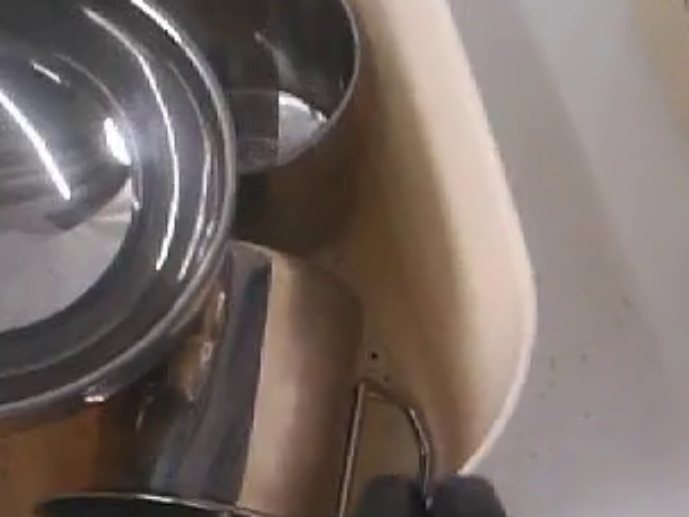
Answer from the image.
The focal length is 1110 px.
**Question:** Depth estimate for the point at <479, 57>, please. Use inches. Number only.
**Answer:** 17.3

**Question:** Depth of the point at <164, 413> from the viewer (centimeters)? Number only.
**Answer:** 28.7

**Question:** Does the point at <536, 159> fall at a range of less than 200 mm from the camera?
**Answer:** No

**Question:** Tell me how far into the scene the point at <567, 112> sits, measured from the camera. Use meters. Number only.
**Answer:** 0.430

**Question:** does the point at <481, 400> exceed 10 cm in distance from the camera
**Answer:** Yes

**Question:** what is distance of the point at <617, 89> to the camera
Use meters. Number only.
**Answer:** 0.434

